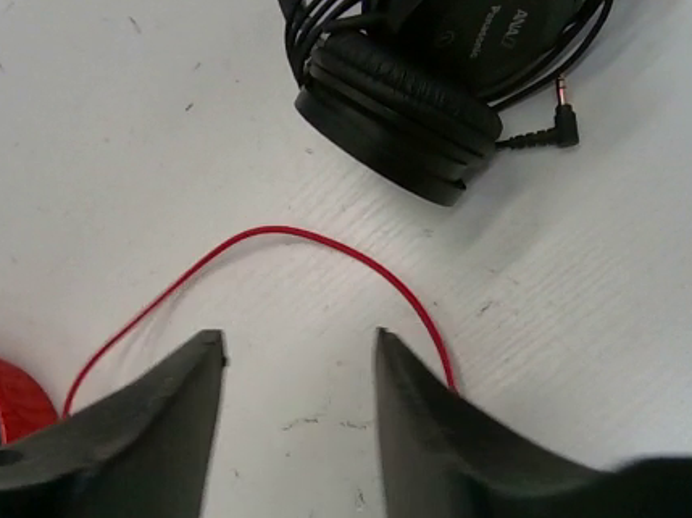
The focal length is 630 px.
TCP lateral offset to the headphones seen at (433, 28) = 3.8 centimetres to the right.
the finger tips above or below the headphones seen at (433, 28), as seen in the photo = Below.
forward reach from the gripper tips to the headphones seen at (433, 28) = 9.8 centimetres.
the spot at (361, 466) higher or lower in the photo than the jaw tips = Lower.
